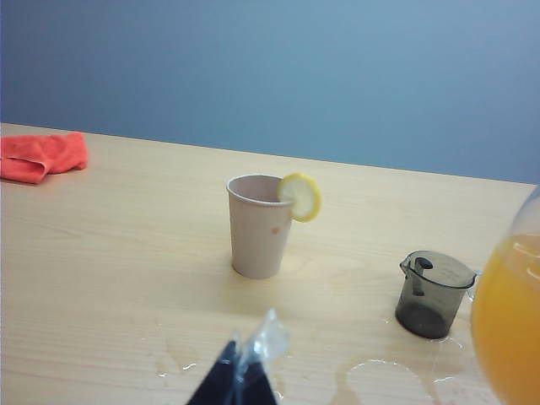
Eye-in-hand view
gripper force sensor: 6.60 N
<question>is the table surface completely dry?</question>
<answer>No, it has wet spots</answer>
<question>Depth estimate for the lemon slice located at (x=301, y=197), please. Give it in centimeters. Format: JSON</question>
<answer>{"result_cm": 36}</answer>
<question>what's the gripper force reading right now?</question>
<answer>The gripper force sensor reads 6.60 N.</answer>
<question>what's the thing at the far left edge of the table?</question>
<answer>A crumpled red cloth</answer>
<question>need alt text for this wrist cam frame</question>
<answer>A pale cup with a lemon slice on its rim stands on a light wood table near a small dark translucent cup.</answer>
